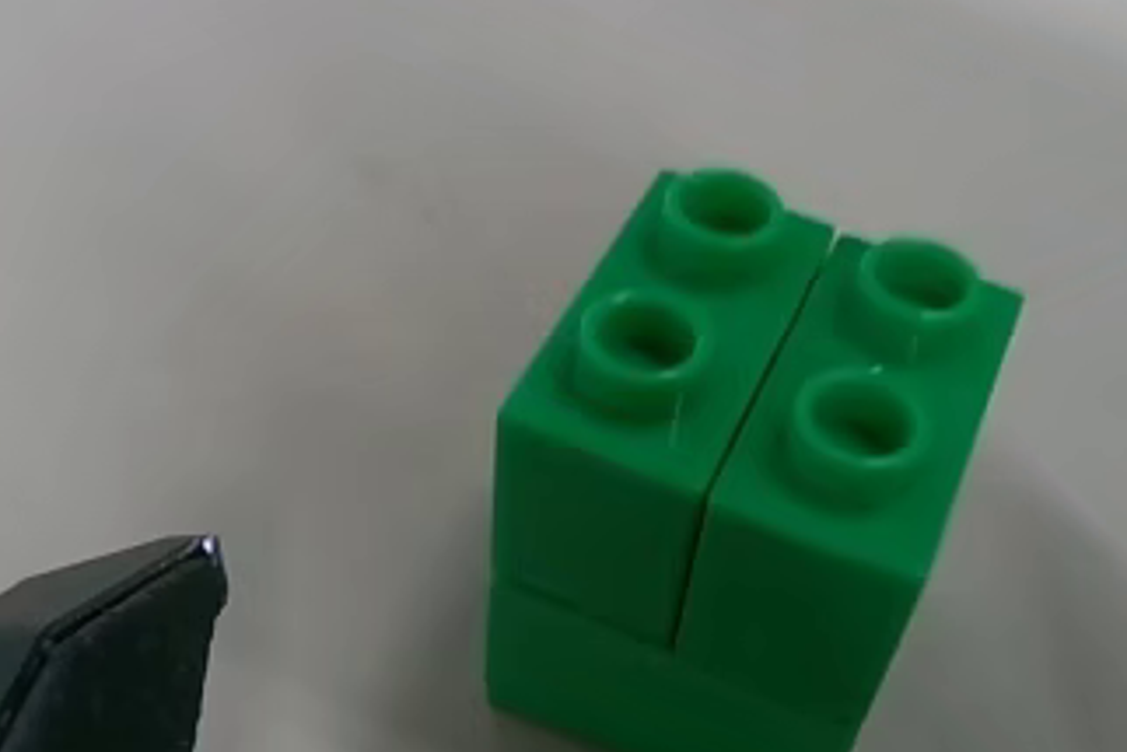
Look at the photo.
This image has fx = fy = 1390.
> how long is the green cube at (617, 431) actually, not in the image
~1.4 inches
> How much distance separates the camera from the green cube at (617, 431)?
~3.8 inches
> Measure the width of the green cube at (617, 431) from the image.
~0.6 inches
